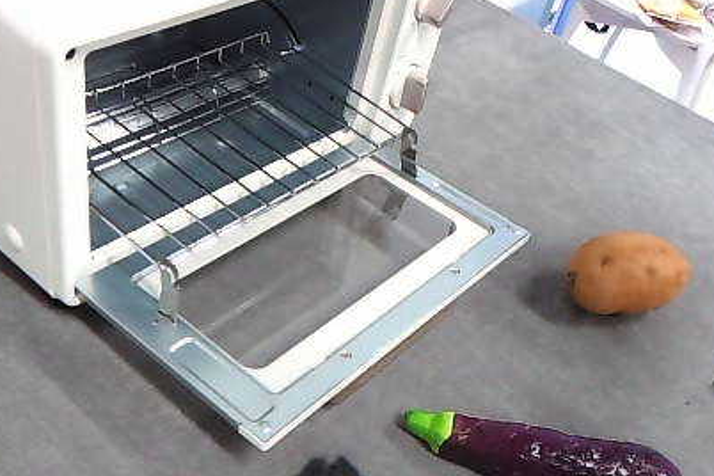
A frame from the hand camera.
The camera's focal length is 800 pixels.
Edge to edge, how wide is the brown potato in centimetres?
6.2

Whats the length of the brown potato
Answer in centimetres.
9.0

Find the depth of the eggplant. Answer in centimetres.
47.6

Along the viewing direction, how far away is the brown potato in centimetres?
58.8

